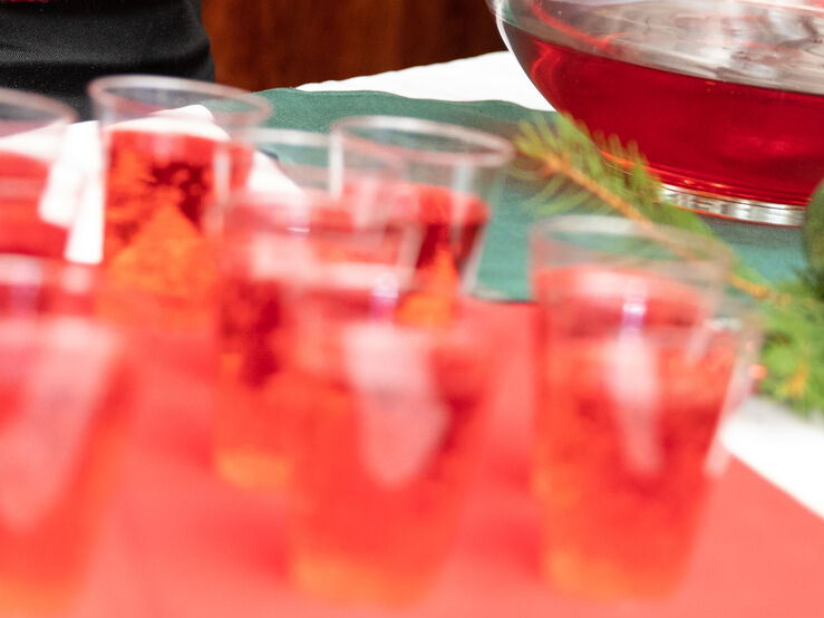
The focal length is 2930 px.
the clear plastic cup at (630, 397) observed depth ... 0.958 metres
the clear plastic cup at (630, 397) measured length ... 0.124 metres
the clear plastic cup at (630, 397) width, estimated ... 0.066 metres
